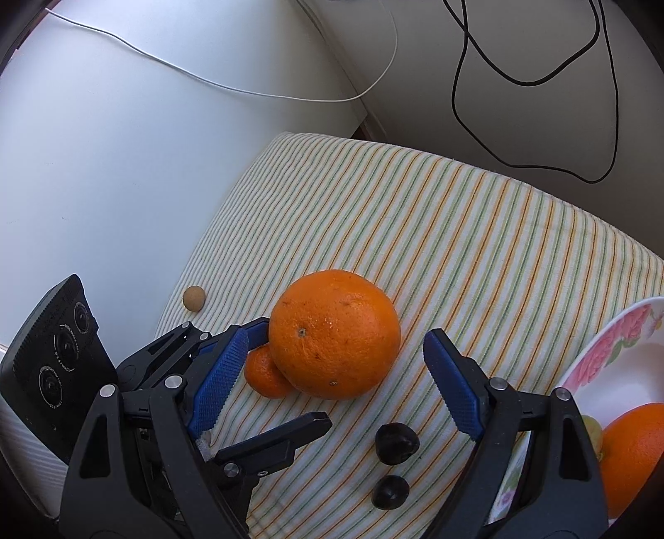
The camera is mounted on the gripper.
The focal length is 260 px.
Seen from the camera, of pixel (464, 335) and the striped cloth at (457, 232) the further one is the striped cloth at (457, 232).
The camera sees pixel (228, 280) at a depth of 22 cm.
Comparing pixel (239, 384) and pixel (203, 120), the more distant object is pixel (203, 120).
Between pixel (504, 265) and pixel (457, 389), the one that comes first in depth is pixel (457, 389).
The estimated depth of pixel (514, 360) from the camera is 10 cm.
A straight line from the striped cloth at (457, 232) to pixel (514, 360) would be 8 cm long.
